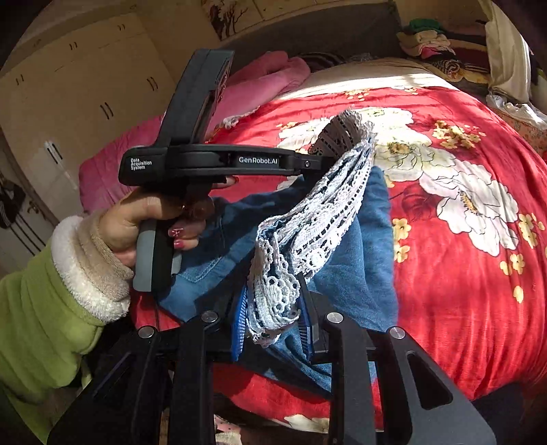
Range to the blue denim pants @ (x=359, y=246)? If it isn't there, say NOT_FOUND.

16.3 centimetres.

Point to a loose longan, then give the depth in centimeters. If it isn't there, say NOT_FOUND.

NOT_FOUND

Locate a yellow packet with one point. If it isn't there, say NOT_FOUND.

NOT_FOUND

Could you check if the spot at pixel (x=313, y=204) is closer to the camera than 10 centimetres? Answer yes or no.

No.

